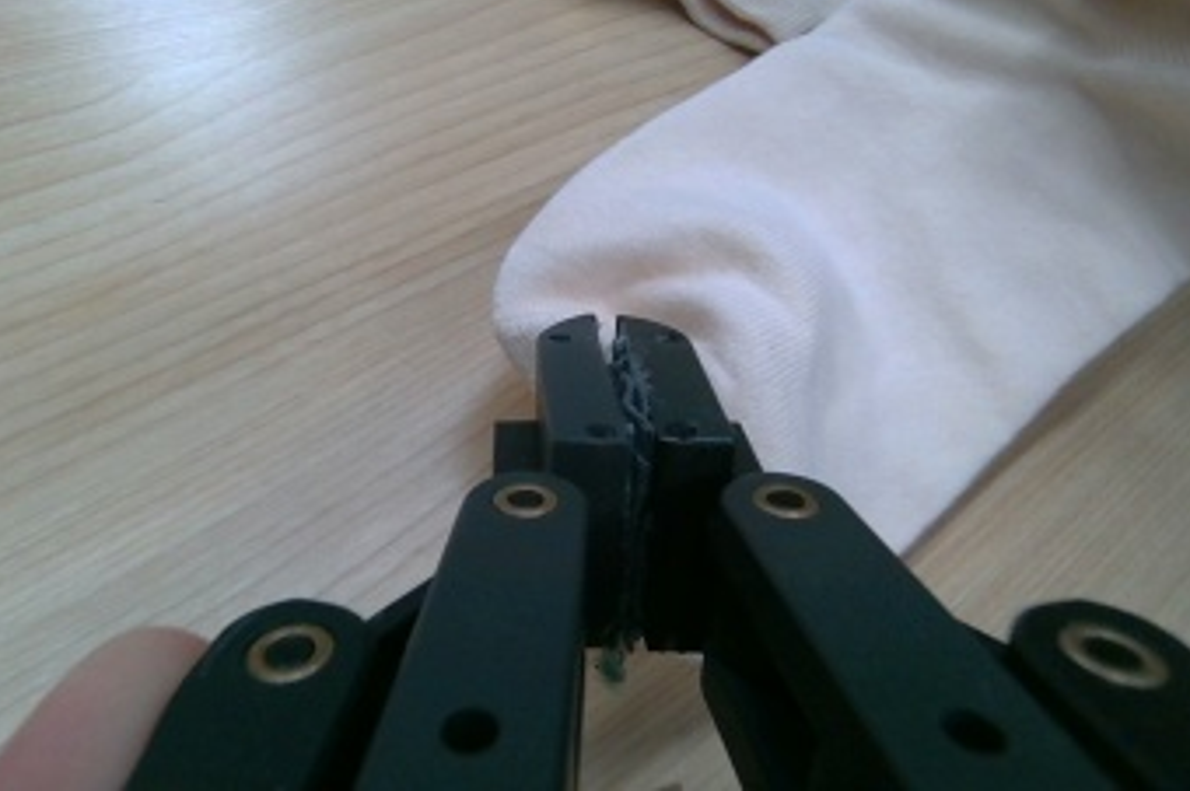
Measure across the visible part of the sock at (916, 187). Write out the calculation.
Actual size ≈ 9.4 cm
Endpoints: (796, 40), (1069, 373)
Apparent size = sqrt((1069 - 796)^2 + (373 - 40)^2) = 431 px
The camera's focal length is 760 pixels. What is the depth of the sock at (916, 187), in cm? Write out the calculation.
Distance = focal length * actual size / apparent size = 760 * 9.4 / 431 = 16.6 cm
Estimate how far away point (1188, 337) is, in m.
0.170
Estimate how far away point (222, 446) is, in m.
0.122
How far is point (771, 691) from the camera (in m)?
0.068
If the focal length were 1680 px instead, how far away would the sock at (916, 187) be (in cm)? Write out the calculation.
Distance = focal length * actual size / apparent size = 1680 * 9.4 / 431 = 36.6 cm
